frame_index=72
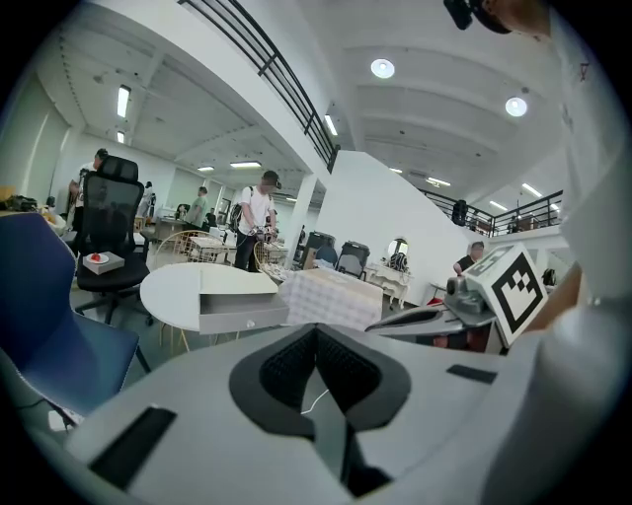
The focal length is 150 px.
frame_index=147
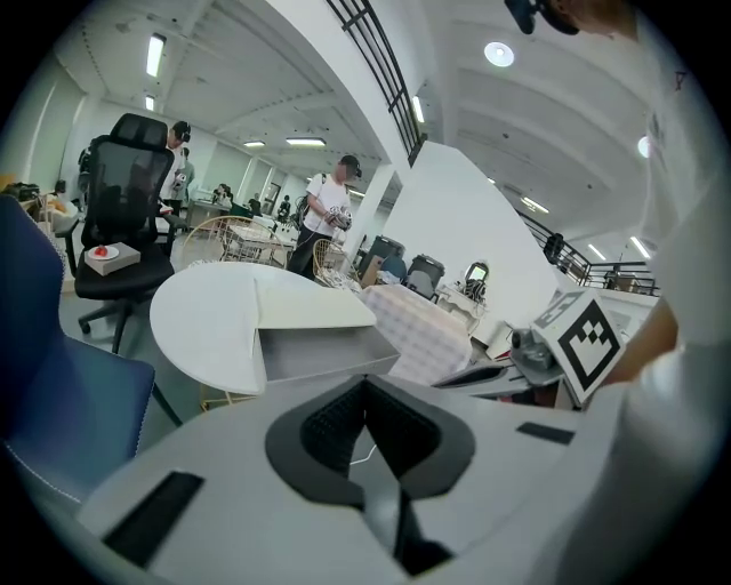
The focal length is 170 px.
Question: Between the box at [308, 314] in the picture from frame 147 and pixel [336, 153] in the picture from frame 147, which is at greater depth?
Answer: pixel [336, 153] in the picture from frame 147

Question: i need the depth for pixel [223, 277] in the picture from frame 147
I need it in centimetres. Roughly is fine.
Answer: 39 cm

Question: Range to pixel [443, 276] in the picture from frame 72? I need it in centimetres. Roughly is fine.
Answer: 289 cm

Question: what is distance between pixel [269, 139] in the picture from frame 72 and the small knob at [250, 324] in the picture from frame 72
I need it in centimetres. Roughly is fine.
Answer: 334 cm

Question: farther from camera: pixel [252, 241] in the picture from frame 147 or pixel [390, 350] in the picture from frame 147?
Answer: pixel [252, 241] in the picture from frame 147

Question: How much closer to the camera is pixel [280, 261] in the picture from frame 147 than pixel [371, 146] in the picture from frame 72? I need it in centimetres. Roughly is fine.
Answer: 363 cm

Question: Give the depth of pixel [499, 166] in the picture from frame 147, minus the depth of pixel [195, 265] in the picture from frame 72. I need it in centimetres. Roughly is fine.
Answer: 394 cm

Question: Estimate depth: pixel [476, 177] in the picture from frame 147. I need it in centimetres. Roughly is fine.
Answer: 284 cm

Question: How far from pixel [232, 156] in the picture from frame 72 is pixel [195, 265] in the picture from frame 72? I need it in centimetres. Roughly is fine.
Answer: 449 cm

